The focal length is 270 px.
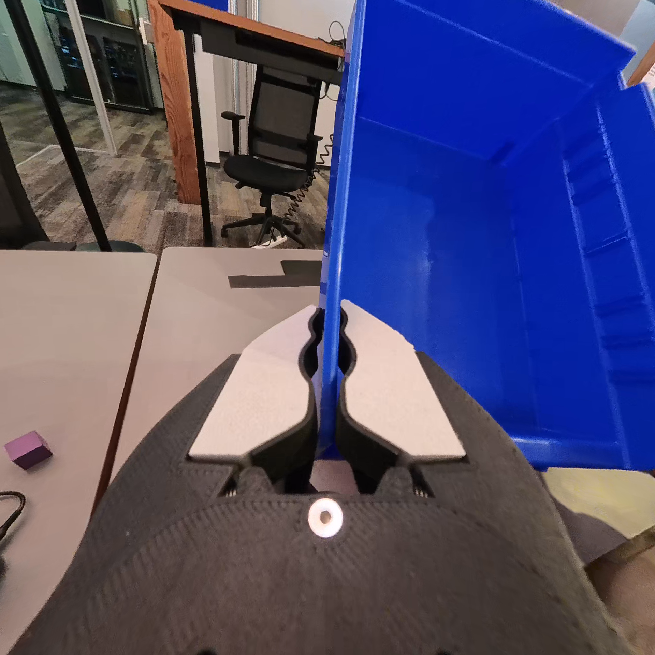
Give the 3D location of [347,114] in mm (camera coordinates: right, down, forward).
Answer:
(10, -103, 133)

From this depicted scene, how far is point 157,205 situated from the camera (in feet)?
7.856

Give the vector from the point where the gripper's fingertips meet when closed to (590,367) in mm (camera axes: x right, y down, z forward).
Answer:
(185, 39, 51)

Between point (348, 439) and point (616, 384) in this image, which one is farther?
point (616, 384)

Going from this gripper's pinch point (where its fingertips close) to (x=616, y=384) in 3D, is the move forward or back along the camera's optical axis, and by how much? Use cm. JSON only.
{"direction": "forward", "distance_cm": 3.7}

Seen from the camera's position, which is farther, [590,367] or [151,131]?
[151,131]

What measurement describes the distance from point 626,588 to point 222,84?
4.487 metres

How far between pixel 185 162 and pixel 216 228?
63.7 centimetres

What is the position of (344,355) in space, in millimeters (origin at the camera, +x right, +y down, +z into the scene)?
(6, 11, 102)

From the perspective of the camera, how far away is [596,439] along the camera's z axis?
0.182 meters

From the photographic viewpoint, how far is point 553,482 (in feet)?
1.271

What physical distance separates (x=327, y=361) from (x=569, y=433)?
20.5 centimetres

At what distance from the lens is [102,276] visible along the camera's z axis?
547 mm

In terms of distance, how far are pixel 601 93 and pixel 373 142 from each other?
7.04 inches

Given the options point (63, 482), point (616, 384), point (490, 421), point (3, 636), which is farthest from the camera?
point (63, 482)

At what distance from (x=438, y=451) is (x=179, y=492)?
0.186 ft

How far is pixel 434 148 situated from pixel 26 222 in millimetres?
1025

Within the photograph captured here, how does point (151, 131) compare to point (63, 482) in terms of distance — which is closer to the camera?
point (63, 482)

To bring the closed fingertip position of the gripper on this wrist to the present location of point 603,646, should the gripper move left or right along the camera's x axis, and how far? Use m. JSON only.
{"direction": "right", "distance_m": 0.039}

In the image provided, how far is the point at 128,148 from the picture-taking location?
3450 mm

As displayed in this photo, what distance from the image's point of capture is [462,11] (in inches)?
7.57

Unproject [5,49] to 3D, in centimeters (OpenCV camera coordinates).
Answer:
(-508.9, -440.3, 434.9)

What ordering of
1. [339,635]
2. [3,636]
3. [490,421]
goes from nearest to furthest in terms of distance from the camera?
[339,635]
[490,421]
[3,636]

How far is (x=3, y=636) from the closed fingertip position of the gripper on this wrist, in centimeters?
36.8

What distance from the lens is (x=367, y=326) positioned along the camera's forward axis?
10.7 cm

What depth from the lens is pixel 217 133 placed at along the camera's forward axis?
10.826 feet

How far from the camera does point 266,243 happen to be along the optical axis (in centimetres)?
188.0
